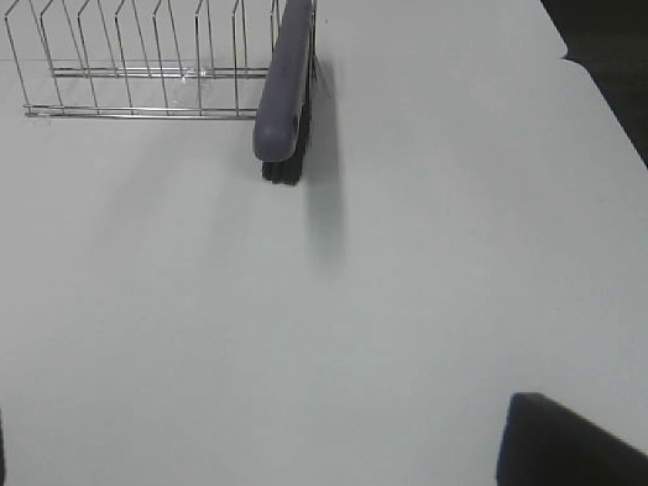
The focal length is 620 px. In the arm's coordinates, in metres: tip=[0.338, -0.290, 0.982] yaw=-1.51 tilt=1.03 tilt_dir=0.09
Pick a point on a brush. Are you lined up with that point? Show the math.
Brush: pixel (285, 92)
Going straight down, the gripper lands: below the picture
Gap right in the picture: about 0.022 m
Gap up in the picture: about 0.318 m
Picture right, in the arm's axes = (cos(yaw), sin(yaw)) = (cos(-1.51), sin(-1.51)) = (0.061, -0.998)
Picture up, in the arm's axes = (-sin(yaw), cos(yaw)) = (0.998, 0.061)
Move = gap right * picture right + gap up * picture up = 0.022 * (0.061, -0.998) + 0.318 * (0.998, 0.061) = (0.319, -0.003) m
Goal = tip + move = (0.338, -0.290) + (0.319, -0.003) = (0.657, -0.293) m
Length of the move = sqrt(0.319^2 + (-0.003)^2) = 0.319 m
Lined up (within 0.02 m)? 0.319 >= 0.02, so no
